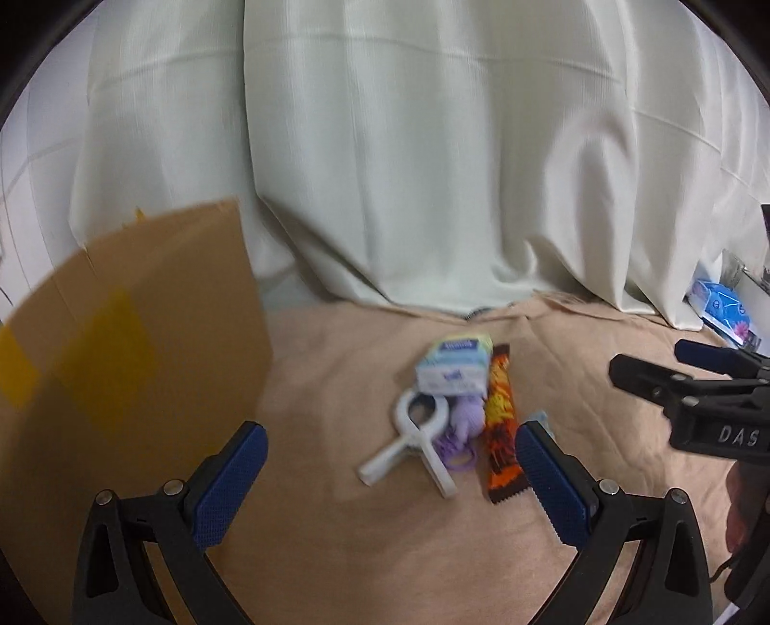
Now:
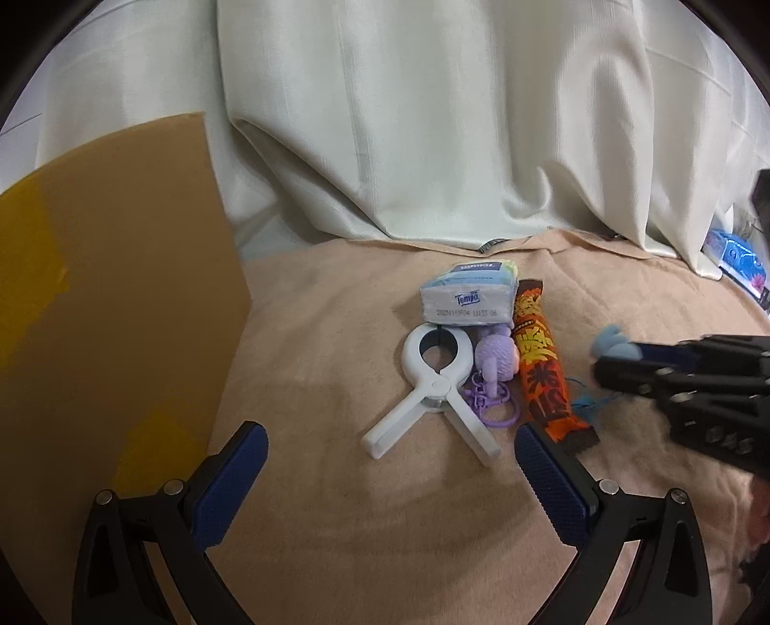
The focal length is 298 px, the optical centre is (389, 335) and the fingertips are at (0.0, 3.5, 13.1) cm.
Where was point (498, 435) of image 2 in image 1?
[456, 477]
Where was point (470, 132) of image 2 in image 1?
[465, 209]
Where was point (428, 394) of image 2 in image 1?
[409, 443]
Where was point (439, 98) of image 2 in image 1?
[438, 180]
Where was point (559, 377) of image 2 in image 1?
[512, 434]
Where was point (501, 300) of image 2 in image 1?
[478, 376]
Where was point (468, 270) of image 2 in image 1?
[452, 350]
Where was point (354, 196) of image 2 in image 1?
[361, 268]
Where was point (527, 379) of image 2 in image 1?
[488, 437]
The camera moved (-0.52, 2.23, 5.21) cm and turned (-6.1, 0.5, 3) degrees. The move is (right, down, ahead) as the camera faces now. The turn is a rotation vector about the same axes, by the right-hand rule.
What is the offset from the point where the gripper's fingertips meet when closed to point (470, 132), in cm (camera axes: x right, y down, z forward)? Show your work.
In image 1: (465, 209)
Lens distortion: too large to triangulate
Depth ≈ 22.7 cm
Right of the camera ≈ 7.7 cm
Down from the camera ≈ -19.3 cm
Offset = (right, down, depth) − fingertips = (7.7, -19.3, 22.7) − (0.0, 3.5, 13.1) = (7.7, -22.8, 9.6) cm
If I closed now, would that point be between the fingertips? no
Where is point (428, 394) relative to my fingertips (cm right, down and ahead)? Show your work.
In image 1: (409, 443)
Lens distortion: too large to triangulate
Depth ≈ 14.3 cm
Right of the camera = (x − centre x) × depth / focal length = (428 − 389) × 14.3 / 298 = 1.9 cm
Down from the camera = (y − centre y) × depth / focal length = (394 − 335) × 14.3 / 298 = 2.8 cm
Offset = (right, down, depth) − fingertips = (1.9, 2.8, 14.3) − (0.0, 3.5, 13.1) = (1.9, -0.7, 1.2) cm
If I closed now, would that point be between the fingertips? maybe
